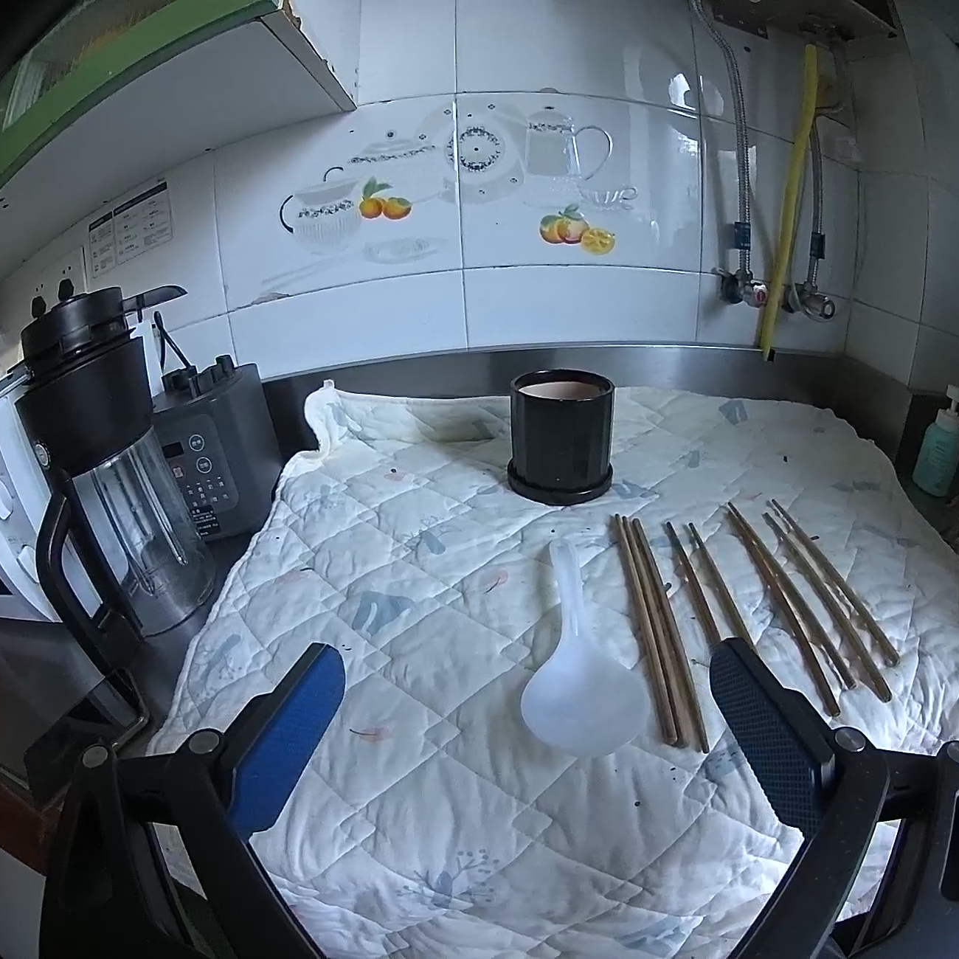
To grasp the black holder, what opening width is needed?
102 millimetres
How much is the distance from the quilted cloth at (392, 590) to the white plastic spoon at (580, 682)?
171 millimetres
which one is more distant the quilted cloth or the black holder
The black holder
